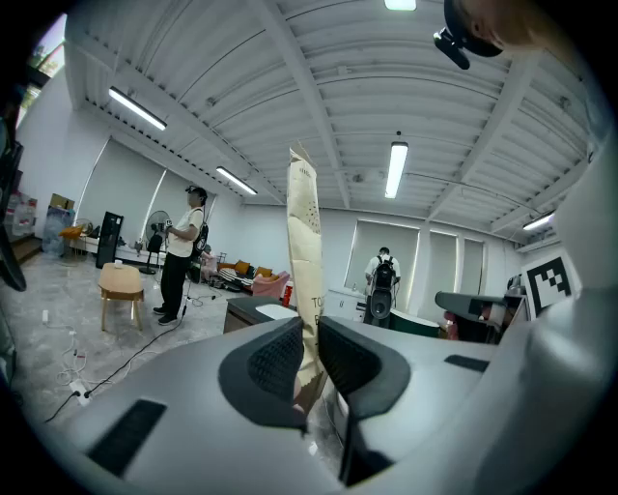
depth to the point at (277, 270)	13.6 feet.
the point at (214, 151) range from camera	8.2 feet.
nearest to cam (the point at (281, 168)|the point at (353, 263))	The point at (281, 168).
